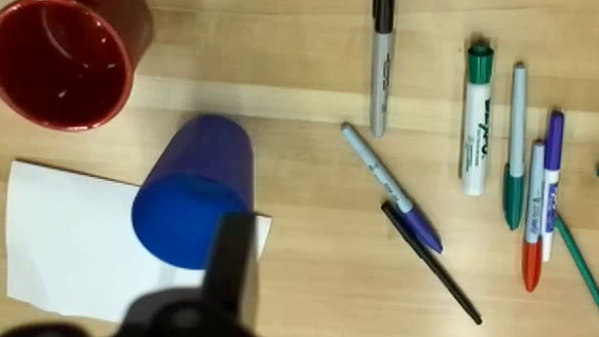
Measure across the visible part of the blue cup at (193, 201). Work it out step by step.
Physical size: about 11.3 cm
Edge pixels: (156, 256), (242, 129)
Size in pixels = sqrt((242 - 156)^2 + (256 - 129)^2) = 153 px
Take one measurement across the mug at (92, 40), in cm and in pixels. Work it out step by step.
Physical size: about 11.0 cm
Edge pixels: (0, 96), (147, 8)
Size in pixels = sqrt((147 - 0)^2 + (96 - 8)^2) = 171 px
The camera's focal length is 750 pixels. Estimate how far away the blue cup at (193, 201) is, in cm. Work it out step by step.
Depth = focal length * physical size / size in pixels = 750 * 11.3 / 153 = 55.4 cm
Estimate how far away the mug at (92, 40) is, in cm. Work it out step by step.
Depth = focal length * physical size / size in pixels = 750 * 11.0 / 171 = 48.2 cm
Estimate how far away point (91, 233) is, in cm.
62.0
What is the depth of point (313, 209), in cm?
60.3
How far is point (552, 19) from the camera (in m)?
0.520
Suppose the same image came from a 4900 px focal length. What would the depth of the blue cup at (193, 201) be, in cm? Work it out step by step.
Depth = focal length * physical size / size in pixels = 4900 * 11.3 / 153 = 361.9 cm
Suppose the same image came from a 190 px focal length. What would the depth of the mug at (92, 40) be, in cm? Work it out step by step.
Depth = focal length * physical size / size in pixels = 190 * 11.0 / 171 = 12.2 cm
